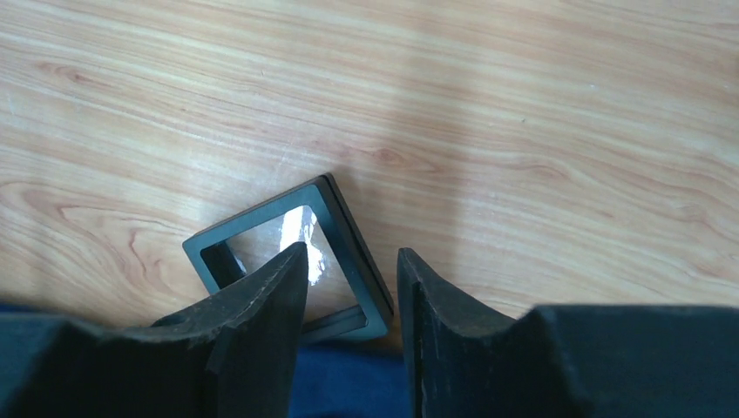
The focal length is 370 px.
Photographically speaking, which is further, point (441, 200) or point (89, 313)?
point (89, 313)

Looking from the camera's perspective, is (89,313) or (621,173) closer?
(621,173)

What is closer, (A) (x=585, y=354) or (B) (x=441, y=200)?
(A) (x=585, y=354)

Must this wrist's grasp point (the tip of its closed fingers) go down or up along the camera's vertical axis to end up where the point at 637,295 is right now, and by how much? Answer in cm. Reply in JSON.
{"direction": "down", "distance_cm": 2.0}

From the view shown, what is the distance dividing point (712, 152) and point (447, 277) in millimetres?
111

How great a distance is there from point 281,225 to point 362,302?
0.050 metres

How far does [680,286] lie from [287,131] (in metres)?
0.176

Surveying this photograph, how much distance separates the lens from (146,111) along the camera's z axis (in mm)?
166

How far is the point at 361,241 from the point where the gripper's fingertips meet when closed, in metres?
0.015

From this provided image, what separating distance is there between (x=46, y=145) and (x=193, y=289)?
9.8 centimetres

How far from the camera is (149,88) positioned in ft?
0.537

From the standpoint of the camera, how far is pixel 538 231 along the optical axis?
0.511 ft

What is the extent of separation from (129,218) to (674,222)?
24.2 centimetres

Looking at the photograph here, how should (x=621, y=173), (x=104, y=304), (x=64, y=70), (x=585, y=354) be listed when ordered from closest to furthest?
(x=585, y=354) < (x=621, y=173) < (x=64, y=70) < (x=104, y=304)

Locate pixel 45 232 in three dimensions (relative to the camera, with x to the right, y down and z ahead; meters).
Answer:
(-0.166, 0.013, 0.191)

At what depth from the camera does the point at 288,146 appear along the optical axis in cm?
16.2

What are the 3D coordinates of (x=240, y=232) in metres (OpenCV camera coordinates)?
(-0.053, 0.011, 0.158)

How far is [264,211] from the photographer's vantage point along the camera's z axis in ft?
0.505

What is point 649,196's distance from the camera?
0.479ft

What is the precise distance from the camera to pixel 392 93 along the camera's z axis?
0.492ft

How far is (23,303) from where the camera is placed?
20.5 cm

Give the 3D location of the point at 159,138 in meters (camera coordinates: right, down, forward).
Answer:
(-0.094, -0.031, 0.169)

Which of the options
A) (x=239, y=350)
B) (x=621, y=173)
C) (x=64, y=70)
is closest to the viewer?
(x=239, y=350)

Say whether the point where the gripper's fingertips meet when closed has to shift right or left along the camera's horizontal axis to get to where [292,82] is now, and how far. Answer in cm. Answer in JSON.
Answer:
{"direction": "left", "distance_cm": 2.4}

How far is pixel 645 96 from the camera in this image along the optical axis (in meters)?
0.138

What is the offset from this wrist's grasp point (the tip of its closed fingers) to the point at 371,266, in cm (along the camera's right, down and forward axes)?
(0.9, 0.8, 1.5)

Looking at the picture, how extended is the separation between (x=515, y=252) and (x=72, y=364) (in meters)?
0.154
